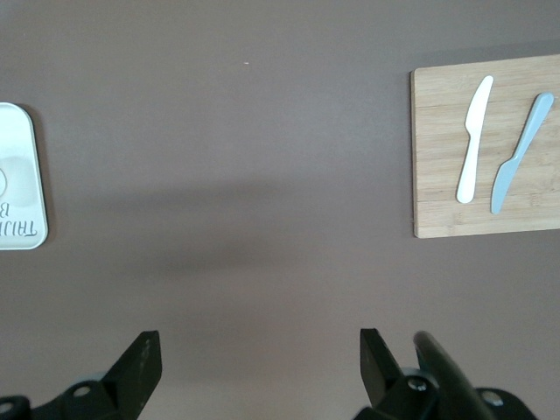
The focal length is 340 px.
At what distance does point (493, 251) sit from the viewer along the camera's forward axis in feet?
1.658

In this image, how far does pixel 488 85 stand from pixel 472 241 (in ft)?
0.726

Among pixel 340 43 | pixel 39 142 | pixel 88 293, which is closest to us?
pixel 340 43

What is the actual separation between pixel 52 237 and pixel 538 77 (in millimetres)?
746

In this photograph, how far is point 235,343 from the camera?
54.5 cm

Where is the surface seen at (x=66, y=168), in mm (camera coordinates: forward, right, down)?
(509, -328, -65)

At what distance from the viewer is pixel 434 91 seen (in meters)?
0.460

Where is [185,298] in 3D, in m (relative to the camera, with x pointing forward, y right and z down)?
(0.536, -0.153, 0.139)

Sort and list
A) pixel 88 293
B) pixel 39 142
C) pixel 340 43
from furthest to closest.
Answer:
pixel 88 293
pixel 39 142
pixel 340 43

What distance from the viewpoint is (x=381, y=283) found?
520mm

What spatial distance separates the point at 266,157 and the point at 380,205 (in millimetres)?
182

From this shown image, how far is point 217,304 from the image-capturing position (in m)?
0.536

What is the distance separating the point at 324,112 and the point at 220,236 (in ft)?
0.786

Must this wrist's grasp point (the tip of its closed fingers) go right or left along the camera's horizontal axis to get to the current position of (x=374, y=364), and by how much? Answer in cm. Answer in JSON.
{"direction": "right", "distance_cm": 4.5}

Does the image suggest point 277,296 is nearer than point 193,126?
No

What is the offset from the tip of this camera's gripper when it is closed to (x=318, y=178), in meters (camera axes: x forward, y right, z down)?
(0.334, 0.063, -0.107)

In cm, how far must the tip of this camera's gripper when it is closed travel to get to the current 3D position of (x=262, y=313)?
38.6

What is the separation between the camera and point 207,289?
1.746ft

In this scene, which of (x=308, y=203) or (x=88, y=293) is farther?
(x=88, y=293)

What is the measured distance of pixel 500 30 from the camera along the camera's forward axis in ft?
1.497

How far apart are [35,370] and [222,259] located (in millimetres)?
382

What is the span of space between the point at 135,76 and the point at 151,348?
1.493 ft

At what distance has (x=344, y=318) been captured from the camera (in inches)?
20.93

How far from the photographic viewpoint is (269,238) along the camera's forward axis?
515 mm

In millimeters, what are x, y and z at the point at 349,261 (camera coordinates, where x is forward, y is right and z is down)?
(516, 103, 76)

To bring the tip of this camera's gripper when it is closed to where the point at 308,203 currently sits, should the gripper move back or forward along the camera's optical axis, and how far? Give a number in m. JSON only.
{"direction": "forward", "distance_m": 0.341}

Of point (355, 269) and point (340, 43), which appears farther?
point (355, 269)
